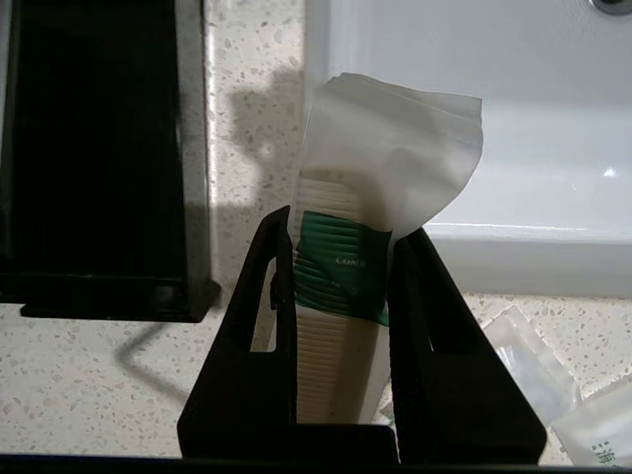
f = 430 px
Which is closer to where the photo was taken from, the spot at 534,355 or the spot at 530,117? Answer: the spot at 534,355
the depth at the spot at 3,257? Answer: 23.0cm
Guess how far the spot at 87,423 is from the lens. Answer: 25.2cm
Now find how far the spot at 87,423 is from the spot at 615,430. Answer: 30.9cm
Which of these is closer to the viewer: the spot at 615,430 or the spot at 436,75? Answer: the spot at 615,430
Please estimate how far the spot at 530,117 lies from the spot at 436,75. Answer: 8.4cm
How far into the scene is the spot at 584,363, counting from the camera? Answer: 24.2cm
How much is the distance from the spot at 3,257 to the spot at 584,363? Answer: 33.1cm
